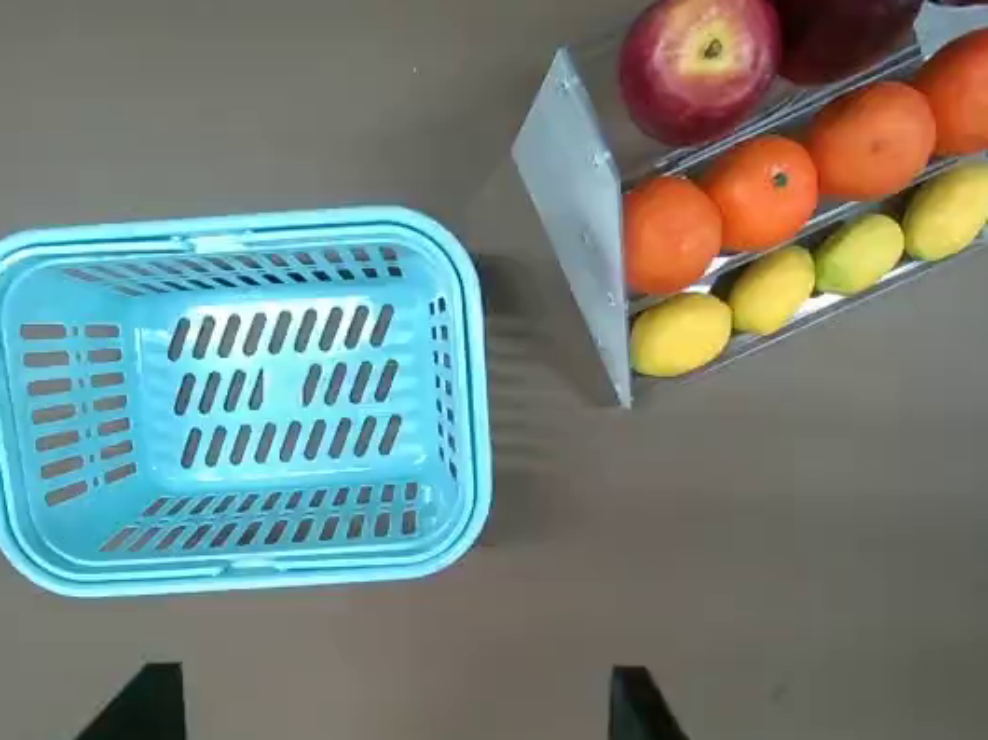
[INFO] left-right and up-down from the tool axis to the apple at (699, 58): 0.132 metres to the right; 0.212 metres up
[INFO] gripper advance to level with the apple at (699, 58): 0.226 metres
